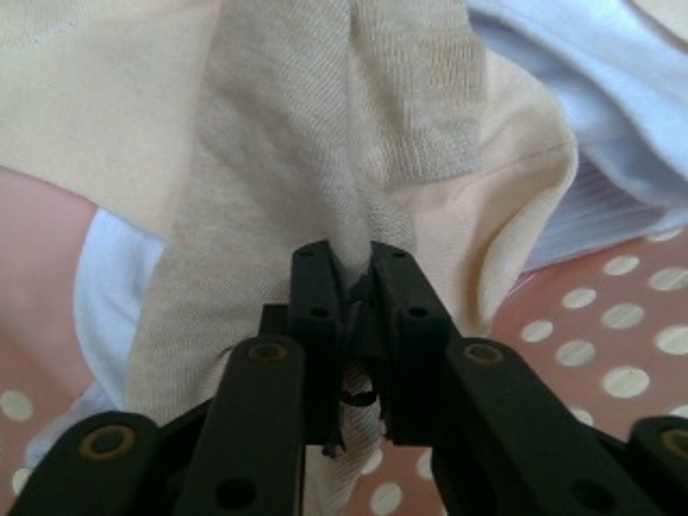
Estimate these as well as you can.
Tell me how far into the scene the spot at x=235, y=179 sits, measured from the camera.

Somewhere near 9.7 cm.

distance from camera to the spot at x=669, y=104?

The camera is 11.5 cm from the spot at x=669, y=104.

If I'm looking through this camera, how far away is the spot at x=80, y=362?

Close to 13.3 cm.

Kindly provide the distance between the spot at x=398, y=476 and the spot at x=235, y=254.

~7.3 cm

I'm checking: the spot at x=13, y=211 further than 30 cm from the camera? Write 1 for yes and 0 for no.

0

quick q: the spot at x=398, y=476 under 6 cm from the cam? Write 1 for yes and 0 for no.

0

